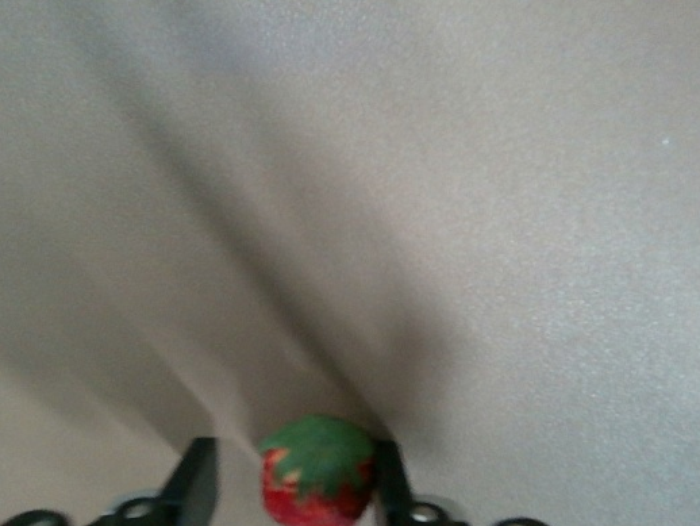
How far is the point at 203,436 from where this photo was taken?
0.503 feet

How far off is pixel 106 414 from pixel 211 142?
0.291 feet

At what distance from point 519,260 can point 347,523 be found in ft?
0.265

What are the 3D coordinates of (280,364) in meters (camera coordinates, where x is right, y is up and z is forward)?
(-0.020, -0.029, 0.146)

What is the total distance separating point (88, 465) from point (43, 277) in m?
0.062

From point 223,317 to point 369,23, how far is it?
0.084m

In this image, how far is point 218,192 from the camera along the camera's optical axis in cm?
13.7

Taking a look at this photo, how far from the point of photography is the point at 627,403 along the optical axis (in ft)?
0.462

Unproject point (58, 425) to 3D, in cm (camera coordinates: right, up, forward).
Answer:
(-9.1, -5.1, 15.7)

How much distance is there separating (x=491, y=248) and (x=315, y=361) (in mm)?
56

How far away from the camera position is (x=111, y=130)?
136 mm

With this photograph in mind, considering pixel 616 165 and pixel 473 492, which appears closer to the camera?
pixel 616 165

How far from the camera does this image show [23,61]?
13.3cm

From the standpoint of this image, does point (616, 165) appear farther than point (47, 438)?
No

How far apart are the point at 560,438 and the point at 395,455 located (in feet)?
0.150

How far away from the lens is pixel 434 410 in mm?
146

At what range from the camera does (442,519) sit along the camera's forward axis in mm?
112

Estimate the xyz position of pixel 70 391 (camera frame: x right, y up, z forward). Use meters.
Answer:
(-0.085, -0.039, 0.154)

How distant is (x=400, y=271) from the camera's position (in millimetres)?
138

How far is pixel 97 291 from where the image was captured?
146 mm
